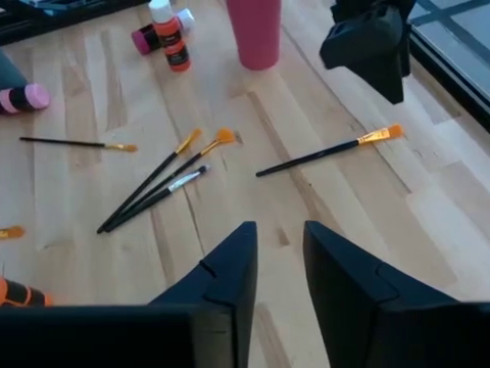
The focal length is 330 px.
### is the orange bottle located at [165, 19] sitting to the right of the fingers? Format: JSON
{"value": false}

### Which way do we move the paintbrush located at [392, 132] to line it up with the gripper, right or left in the photo? Format: JSON
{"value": "left"}

### From the paintbrush located at [392, 132], is the orange bottle located at [165, 19] down or up in the frame? Format: JSON
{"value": "up"}

### Does a forward move of 71 cm leave the gripper's fingertips short of the paintbrush located at [392, 132]? Format: JSON
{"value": false}

